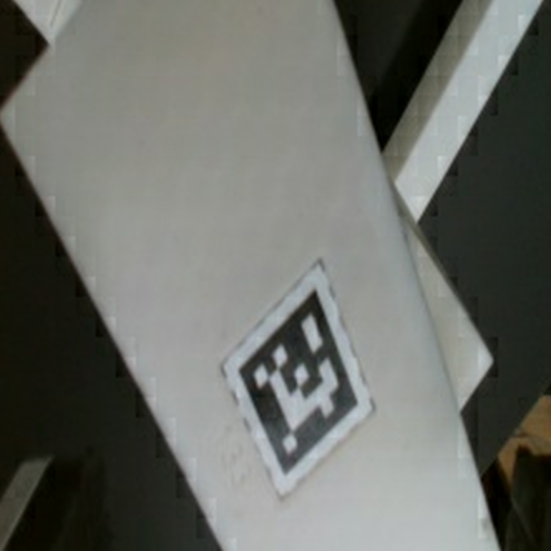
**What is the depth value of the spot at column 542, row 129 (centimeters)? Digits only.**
25.0

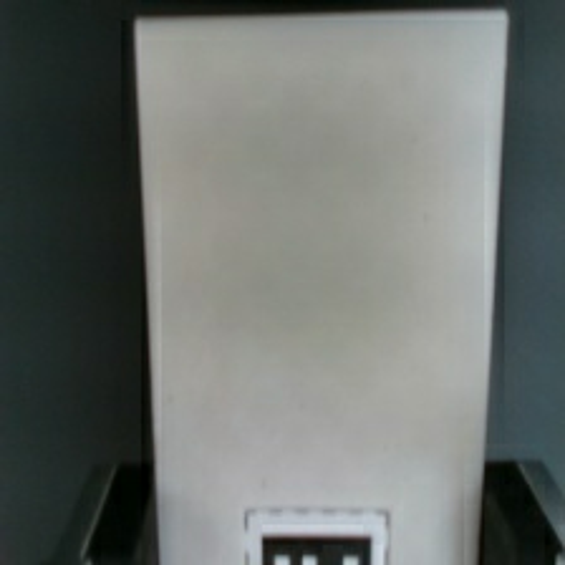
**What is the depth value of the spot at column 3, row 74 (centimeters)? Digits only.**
11.4

